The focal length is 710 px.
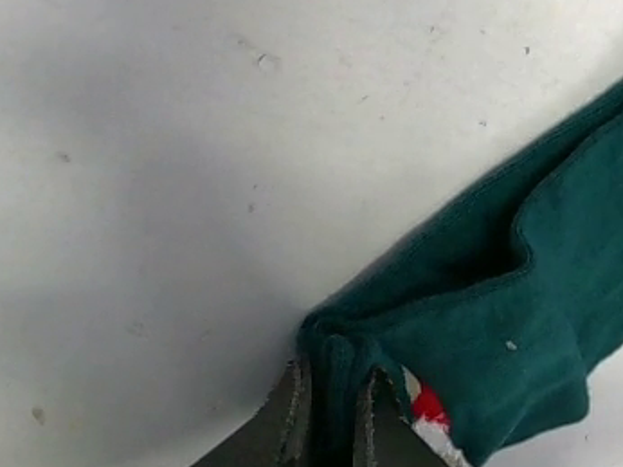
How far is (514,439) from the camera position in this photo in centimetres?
19.7

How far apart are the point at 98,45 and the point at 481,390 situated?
0.365 ft

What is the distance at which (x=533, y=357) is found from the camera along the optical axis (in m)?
0.169

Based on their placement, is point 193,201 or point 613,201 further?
point 613,201

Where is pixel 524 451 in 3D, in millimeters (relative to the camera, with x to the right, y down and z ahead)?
(70, 72, 222)

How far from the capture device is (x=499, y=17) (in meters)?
0.141

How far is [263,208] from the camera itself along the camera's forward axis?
137 mm

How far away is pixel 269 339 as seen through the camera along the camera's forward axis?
0.152 meters

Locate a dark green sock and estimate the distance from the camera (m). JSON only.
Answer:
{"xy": [607, 255], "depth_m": 0.182}

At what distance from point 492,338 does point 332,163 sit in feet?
0.188

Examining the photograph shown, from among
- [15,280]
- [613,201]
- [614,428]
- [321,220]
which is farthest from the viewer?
[614,428]

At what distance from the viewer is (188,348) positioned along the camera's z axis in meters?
0.143

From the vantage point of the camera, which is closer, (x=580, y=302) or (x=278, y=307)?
(x=278, y=307)

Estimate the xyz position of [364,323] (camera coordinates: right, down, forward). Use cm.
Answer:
(1.2, 2.0, 15.2)

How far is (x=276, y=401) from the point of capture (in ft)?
0.385

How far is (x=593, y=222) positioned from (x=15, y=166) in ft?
0.428

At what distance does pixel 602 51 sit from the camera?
157mm

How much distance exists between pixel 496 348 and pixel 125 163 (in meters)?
0.093
